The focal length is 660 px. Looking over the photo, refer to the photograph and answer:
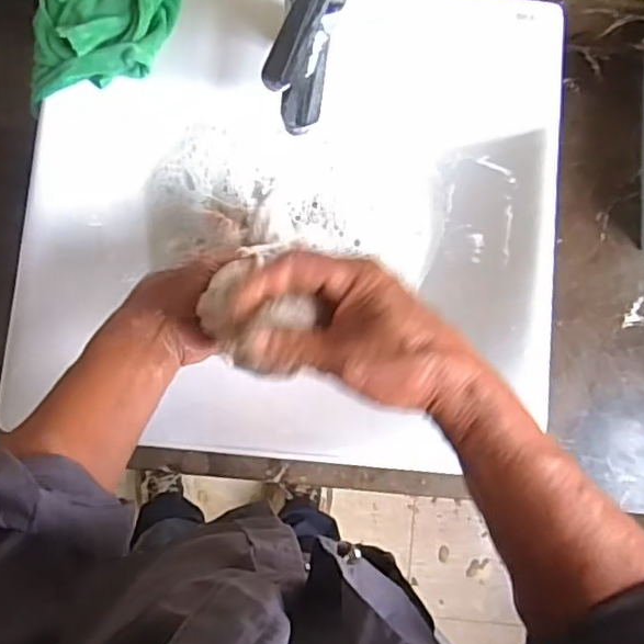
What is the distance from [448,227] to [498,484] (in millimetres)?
322

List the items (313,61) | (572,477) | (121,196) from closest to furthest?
1. (572,477)
2. (313,61)
3. (121,196)

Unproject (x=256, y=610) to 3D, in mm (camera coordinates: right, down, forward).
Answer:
(-27, 113, 260)

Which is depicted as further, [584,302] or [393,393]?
[584,302]

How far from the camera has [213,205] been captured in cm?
62.0

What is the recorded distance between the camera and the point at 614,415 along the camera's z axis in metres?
0.733

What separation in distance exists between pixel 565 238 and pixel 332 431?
0.358 meters

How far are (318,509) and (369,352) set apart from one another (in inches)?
38.78

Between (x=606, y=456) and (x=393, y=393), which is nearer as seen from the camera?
(x=393, y=393)

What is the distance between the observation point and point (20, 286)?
1.883 ft

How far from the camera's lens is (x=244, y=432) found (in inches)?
22.65

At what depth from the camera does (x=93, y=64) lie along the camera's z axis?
569 millimetres

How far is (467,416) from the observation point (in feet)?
1.257

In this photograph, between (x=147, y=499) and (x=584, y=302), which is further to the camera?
(x=147, y=499)

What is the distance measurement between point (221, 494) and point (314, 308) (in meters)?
1.047

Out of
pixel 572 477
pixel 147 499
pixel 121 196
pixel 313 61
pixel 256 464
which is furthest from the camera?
pixel 147 499

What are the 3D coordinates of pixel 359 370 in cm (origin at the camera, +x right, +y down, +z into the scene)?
(2.0, 2.7, 37.9)

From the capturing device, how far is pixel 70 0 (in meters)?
0.589

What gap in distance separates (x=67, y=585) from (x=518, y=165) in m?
0.511

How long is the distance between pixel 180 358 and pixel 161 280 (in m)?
0.062

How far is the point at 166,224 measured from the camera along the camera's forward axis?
0.634 metres

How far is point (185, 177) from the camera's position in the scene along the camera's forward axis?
0.648m

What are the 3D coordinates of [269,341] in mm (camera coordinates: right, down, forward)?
(-32, 11, 388)
